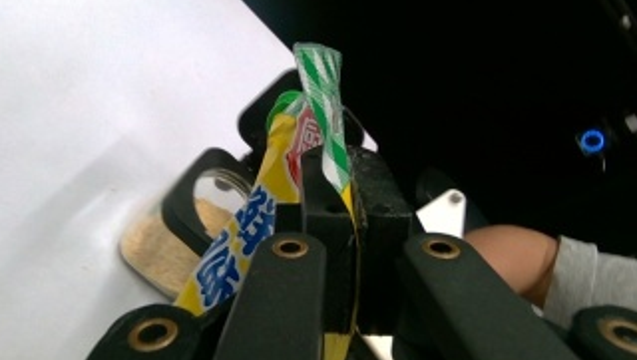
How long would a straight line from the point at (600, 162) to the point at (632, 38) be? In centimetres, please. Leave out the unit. 39.9
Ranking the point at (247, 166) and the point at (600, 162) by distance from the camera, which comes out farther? point at (600, 162)
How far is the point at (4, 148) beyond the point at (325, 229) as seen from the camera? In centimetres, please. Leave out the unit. 19.2
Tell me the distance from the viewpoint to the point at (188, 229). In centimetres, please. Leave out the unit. 25.7
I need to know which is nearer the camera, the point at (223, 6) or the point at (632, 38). point at (223, 6)
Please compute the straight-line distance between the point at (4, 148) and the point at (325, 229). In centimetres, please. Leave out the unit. 28.6
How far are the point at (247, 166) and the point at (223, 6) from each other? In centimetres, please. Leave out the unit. 30.1
